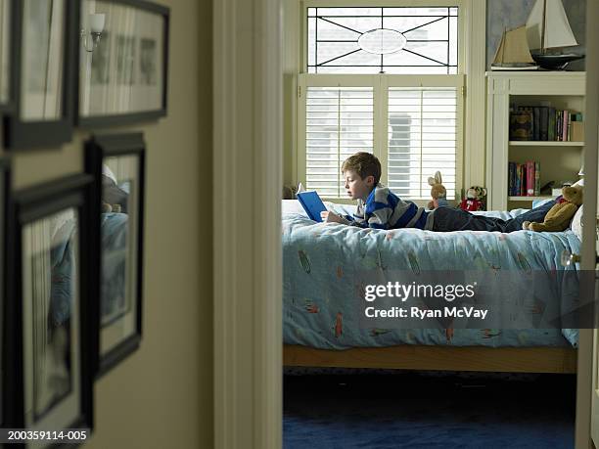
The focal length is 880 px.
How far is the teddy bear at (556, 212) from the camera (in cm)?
382.8
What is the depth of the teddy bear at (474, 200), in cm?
652.3
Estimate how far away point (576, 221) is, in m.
3.69
